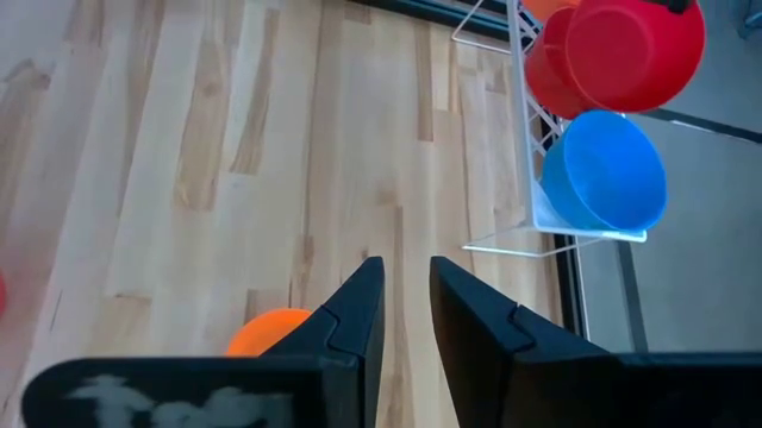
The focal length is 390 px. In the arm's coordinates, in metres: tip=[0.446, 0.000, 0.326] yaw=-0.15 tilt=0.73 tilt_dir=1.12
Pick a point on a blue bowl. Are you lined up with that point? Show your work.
Blue bowl: at (604, 180)
Spot straight below the gripper: (309, 326)
Gap right in the image: about 0.279 m
Gap up in the image: about 0.143 m
Image right, in the arm's axes = (cos(yaw), sin(yaw)) = (cos(-0.15), sin(-0.15)) = (0.989, -0.149)
Image up, in the arm's axes = (-sin(yaw), cos(yaw)) = (0.149, 0.989)
Move = gap right * image right + gap up * image up = 0.279 * (0.989, -0.149) + 0.143 * (0.149, 0.989) = (0.297, 0.100) m
New position = tip + move = (0.446, 0.000) + (0.297, 0.100) = (0.743, 0.100) m
Length of the move = sqrt(0.297^2 + 0.100^2) = 0.313 m
Lined up (within 0.02 m)? 0.313 >= 0.02, so no
